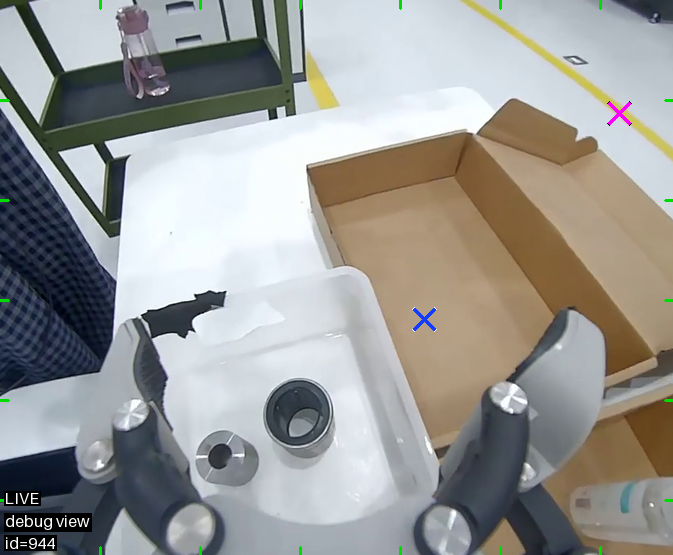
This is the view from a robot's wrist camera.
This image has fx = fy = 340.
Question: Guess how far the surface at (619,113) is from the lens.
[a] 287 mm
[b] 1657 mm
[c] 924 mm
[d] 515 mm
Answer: [b]

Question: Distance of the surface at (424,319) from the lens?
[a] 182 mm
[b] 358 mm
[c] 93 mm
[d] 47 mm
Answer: [b]

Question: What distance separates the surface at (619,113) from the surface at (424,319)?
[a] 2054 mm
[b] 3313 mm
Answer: [a]

